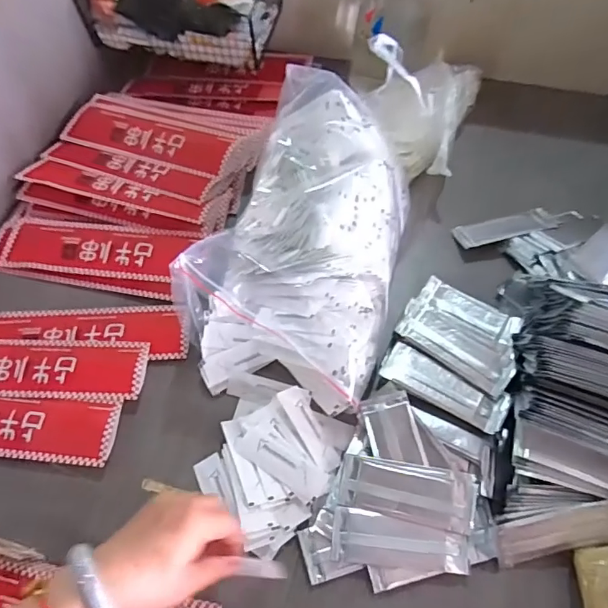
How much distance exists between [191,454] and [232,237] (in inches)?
9.28

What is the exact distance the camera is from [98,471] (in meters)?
0.474

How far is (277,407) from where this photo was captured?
1.574 feet

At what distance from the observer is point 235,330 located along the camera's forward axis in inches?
20.88

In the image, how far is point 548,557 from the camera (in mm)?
424

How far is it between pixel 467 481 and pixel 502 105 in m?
0.644

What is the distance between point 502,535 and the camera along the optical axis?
411mm

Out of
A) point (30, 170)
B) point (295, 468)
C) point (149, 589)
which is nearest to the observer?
point (149, 589)

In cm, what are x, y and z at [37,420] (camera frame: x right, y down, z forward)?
(-28.1, 12.5, 48.3)

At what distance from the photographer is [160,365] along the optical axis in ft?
1.751

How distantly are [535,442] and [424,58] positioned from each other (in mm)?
629

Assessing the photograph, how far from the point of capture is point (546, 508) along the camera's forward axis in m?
0.413

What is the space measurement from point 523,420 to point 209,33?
0.658 m

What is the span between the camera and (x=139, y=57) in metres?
0.846

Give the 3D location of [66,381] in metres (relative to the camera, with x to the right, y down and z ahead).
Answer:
(-0.261, 0.087, 0.511)

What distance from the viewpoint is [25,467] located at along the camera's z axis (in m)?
0.470

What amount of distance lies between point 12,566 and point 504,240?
0.642 meters

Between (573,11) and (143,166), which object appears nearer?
(143,166)

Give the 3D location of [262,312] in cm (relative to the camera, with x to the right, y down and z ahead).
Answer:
(-4.6, 1.3, 51.6)

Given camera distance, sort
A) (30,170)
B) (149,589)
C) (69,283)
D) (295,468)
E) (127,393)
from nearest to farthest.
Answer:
(149,589), (295,468), (127,393), (69,283), (30,170)

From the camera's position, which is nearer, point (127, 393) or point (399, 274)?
point (127, 393)

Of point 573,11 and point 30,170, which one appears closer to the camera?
point 30,170

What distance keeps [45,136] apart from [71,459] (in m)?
0.479
